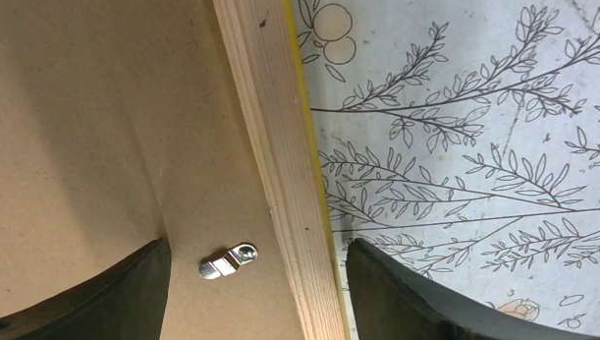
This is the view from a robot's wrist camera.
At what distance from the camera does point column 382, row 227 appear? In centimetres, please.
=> 15.0 centimetres
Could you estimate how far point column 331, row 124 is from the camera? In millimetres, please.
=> 131 millimetres
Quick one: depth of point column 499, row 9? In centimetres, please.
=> 11.4 centimetres
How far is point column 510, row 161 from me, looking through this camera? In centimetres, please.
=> 13.6 centimetres
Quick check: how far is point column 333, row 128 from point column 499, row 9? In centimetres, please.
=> 5.2 centimetres
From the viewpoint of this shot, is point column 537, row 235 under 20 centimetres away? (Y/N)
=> Y
